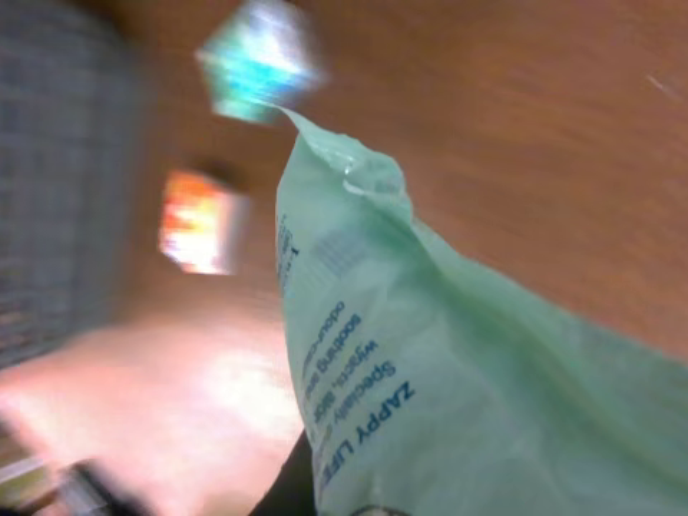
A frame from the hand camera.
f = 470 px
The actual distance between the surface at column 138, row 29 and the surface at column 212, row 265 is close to 281 mm.
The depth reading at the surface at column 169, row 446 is 514 mm.
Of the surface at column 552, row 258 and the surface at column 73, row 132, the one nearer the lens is the surface at column 552, row 258.
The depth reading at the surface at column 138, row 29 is 501 mm.
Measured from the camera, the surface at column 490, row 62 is 261 mm away.
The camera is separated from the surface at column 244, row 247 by 414 mm.
